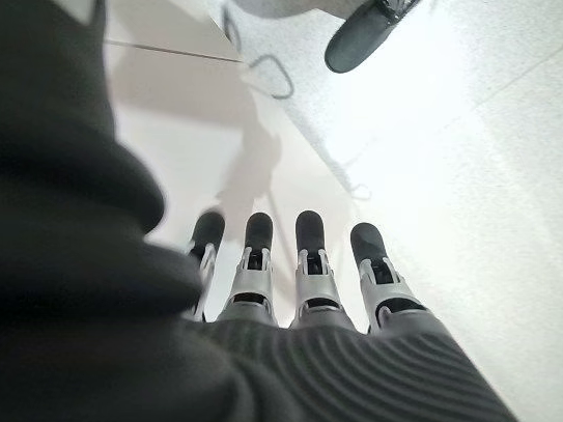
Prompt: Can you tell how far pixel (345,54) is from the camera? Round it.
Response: Roughly 0.50 meters from the viewpoint.

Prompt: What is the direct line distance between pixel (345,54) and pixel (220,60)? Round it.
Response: Straight line: 0.22 meters.

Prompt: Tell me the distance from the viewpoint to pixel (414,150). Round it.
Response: The depth is 0.57 meters.

